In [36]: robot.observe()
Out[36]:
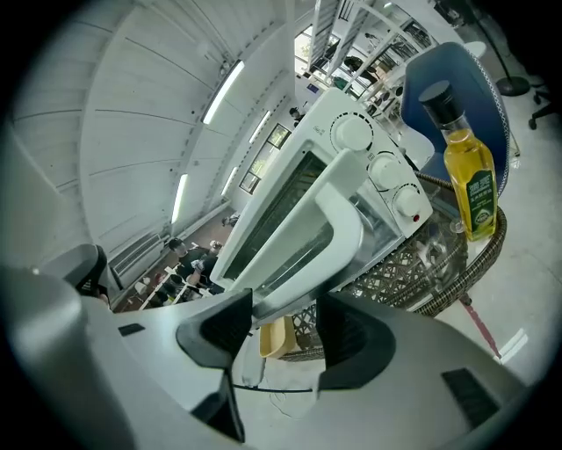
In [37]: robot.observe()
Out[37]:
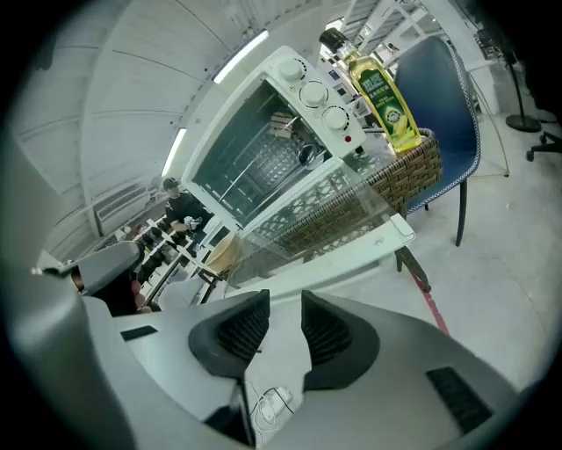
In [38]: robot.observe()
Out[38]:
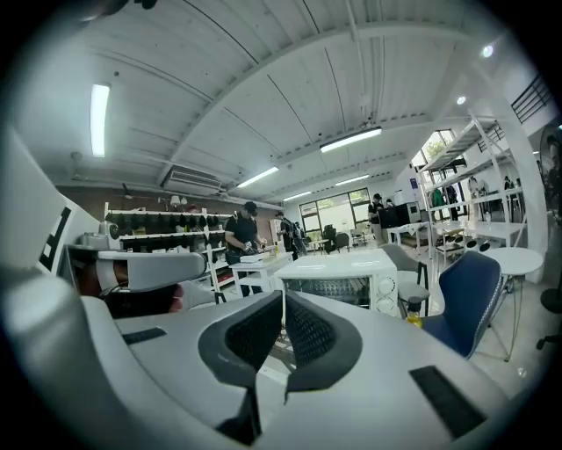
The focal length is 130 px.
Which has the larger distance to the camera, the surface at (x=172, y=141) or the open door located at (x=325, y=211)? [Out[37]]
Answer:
The surface at (x=172, y=141).
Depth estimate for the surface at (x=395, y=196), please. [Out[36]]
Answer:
About 0.15 m.
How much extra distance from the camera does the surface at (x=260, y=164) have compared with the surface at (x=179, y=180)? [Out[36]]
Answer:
About 2.27 m.
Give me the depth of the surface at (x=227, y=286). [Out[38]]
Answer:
About 3.03 m.
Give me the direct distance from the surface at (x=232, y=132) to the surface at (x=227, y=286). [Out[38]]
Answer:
About 3.42 m.
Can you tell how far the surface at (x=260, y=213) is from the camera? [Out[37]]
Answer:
About 0.40 m.
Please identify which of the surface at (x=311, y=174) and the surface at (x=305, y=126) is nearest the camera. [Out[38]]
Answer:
The surface at (x=305, y=126).
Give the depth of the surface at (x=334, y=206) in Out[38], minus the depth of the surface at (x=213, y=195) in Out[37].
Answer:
4.40 m.
